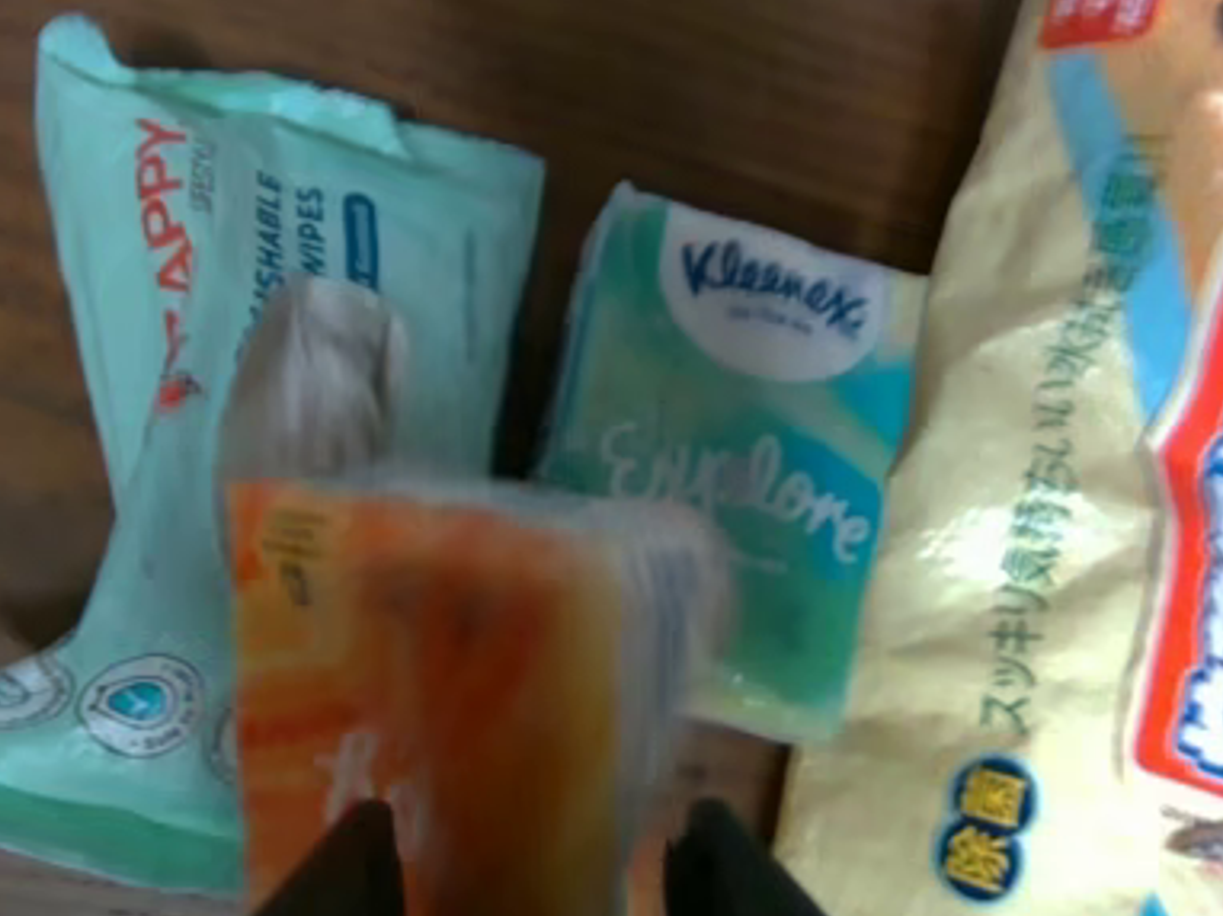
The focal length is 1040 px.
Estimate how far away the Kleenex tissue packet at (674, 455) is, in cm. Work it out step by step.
Real span ≈ 5.1 cm
Endpoints: (548, 426), (882, 504)
Span in the image = √((882 − 548)² + (504 − 426)²) = 343 px
Distance from the camera = focal length × real span ÷ span in the image = 1040 × 5.1 ÷ 343 = 15.5 cm
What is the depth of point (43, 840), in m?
0.133
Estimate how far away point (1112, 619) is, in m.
0.152
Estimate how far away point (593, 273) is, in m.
0.154
